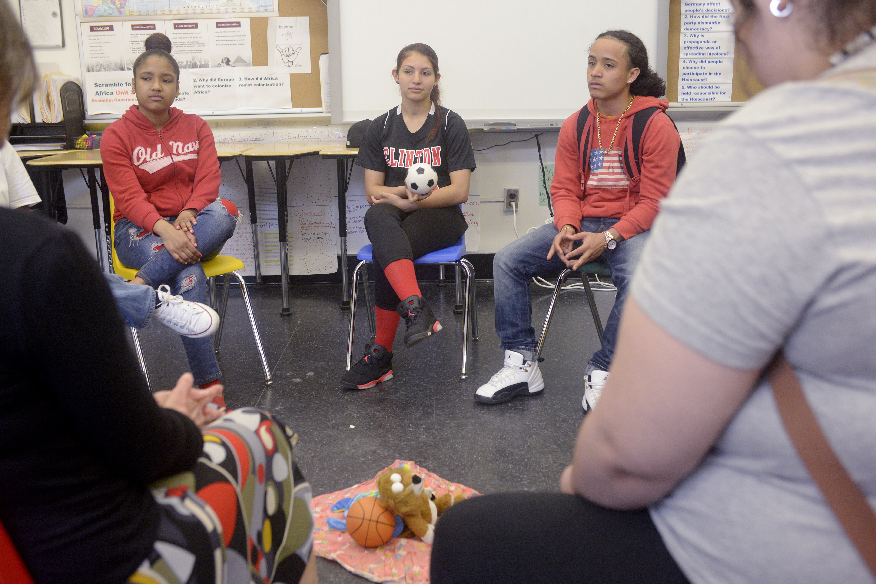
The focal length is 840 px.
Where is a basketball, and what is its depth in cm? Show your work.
Location: (370, 522)
Opposite edges: (356, 501), (383, 544)
Size in the image = sqrt((383 - 356)^2 + (544 - 501)^2) = 51 px
Real size ≈ 13.0 cm
Depth = focal length * real size / size in the image = 840 * 13.0 / 51 = 214.1 cm
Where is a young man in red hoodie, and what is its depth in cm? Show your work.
Location: (588, 212)
Opposite edges: (504, 401), (645, 52)
Size in the image = sqrt((645 - 504)^2 + (401 - 52)^2) = 376 px
Real size ≈ 134.5 cm
Depth = focal length * real size / size in the image = 840 * 134.5 / 376 = 300.5 cm
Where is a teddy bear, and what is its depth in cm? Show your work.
Location: (413, 502)
Opposite edges: (383, 473), (434, 523)
Size in the image = sqrt((434 - 383)^2 + (523 - 473)^2) = 71 px
Real size ≈ 18.6 cm
Depth = focal length * real size / size in the image = 840 * 18.6 / 71 = 220.1 cm
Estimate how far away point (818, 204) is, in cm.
119.8
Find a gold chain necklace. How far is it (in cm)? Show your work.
Location: (615, 128)
Opposite edges: (599, 149), (632, 95)
Size in the image = sqrt((632 - 599)^2 + (149 - 95)^2) = 63 px
Real size ≈ 22.6 cm
Depth = focal length * real size / size in the image = 840 * 22.6 / 63 = 301.3 cm
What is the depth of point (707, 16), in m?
4.37
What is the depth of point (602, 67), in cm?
298.0
